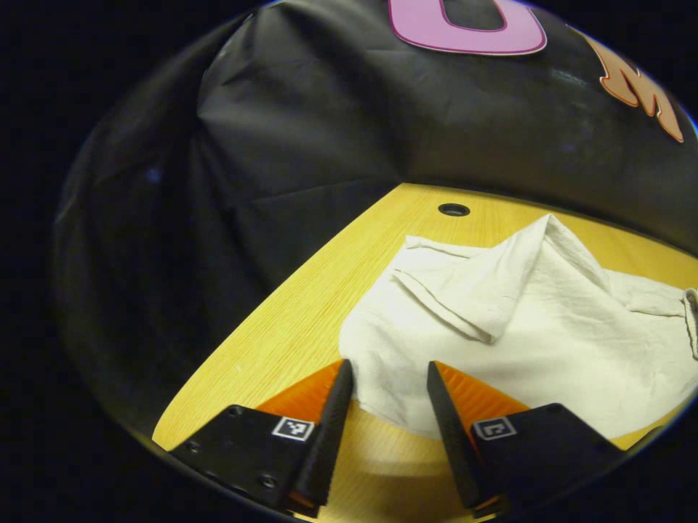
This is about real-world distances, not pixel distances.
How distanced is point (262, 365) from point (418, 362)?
0.350 ft

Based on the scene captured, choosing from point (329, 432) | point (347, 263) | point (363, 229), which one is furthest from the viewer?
point (363, 229)

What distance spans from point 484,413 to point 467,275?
13.1 cm

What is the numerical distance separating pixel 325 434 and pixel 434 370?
0.250ft

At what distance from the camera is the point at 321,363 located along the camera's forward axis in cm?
14.0

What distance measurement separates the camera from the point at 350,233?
299 mm

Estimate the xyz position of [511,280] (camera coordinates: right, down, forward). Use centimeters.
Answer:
(12.0, 1.6, 14.2)

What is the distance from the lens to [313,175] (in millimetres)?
457

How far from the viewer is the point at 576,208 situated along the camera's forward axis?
27.6 centimetres

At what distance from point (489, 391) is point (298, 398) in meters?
0.09

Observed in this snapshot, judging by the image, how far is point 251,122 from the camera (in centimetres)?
36.6

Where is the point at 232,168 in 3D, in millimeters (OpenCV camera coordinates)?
(-267, -227, 431)

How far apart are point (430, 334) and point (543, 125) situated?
40.3 cm

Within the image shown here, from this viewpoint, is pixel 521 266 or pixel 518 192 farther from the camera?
pixel 518 192

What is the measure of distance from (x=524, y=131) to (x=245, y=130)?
0.52 m

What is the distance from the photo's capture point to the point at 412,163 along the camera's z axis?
40.8cm

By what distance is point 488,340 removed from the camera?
0.417 feet

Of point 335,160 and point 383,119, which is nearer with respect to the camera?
point 383,119

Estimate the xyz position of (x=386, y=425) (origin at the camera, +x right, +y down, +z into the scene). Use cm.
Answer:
(1.5, 10.3, 9.7)

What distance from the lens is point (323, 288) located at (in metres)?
0.21

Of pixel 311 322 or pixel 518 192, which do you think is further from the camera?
pixel 518 192

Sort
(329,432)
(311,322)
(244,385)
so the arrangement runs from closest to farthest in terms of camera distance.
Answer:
(329,432) < (244,385) < (311,322)

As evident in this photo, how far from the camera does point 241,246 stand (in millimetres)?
548
